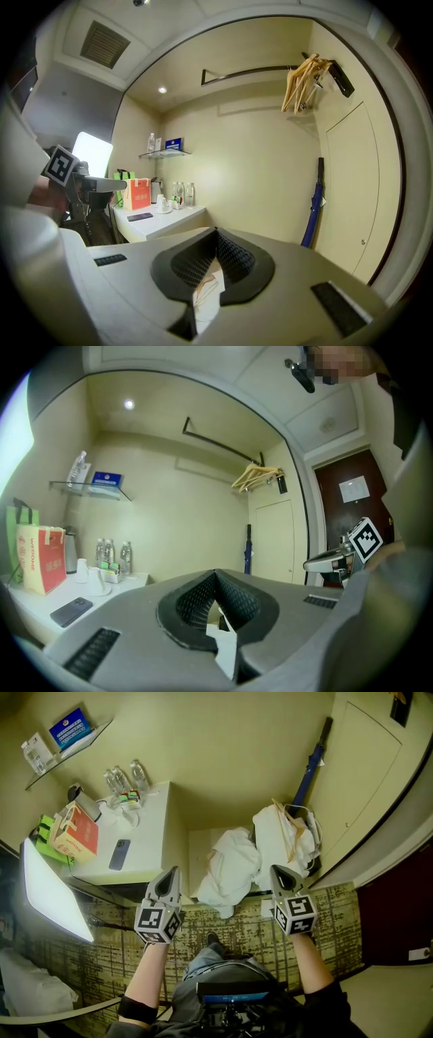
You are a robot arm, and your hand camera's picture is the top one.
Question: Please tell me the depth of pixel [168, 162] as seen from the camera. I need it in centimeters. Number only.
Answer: 110.9

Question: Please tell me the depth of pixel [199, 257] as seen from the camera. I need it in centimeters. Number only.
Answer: 7.9

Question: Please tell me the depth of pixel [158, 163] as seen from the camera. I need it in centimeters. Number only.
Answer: 118.9

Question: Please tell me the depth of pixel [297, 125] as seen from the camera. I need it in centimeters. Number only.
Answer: 60.6

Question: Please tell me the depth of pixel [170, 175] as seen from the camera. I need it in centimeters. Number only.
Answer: 109.2

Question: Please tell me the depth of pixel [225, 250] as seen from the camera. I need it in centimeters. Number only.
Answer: 8.5

